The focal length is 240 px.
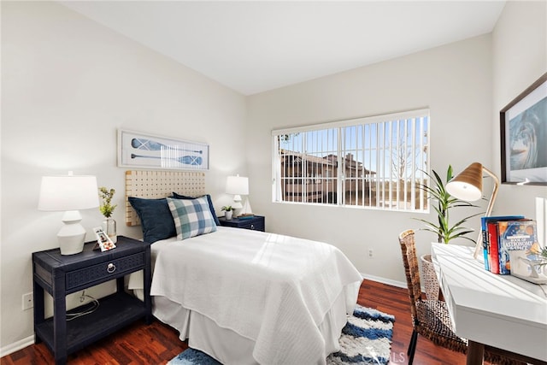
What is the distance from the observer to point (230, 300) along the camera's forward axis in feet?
5.28

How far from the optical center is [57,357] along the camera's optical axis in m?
1.56

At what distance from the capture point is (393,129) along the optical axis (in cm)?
292

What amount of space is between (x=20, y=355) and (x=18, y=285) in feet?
1.63

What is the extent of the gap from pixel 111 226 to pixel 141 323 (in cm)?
91

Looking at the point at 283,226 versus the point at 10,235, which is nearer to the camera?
the point at 10,235

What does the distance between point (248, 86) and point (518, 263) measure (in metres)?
3.61

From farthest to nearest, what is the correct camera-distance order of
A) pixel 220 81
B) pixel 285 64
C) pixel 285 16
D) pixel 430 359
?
pixel 220 81, pixel 285 64, pixel 285 16, pixel 430 359

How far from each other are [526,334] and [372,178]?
2.37 m

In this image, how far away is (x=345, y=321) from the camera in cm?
202

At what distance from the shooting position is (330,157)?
3.42 m

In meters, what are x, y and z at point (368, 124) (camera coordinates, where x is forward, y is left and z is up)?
(3.07, -1.24, 0.76)

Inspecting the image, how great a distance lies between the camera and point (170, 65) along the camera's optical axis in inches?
115

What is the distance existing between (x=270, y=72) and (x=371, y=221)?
2.41m

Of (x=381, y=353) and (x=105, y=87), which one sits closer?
(x=381, y=353)

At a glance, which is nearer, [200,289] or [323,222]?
[200,289]

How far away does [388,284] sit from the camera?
2859 mm

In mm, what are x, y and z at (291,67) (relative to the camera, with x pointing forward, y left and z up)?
(3121, -232, 1518)

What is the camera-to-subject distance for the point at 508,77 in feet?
6.29

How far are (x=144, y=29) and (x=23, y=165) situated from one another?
1.64 metres

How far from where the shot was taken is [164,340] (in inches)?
74.0

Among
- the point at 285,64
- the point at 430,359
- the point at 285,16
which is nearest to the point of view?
the point at 430,359

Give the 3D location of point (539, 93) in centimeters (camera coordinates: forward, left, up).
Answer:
(135, -153, 51)
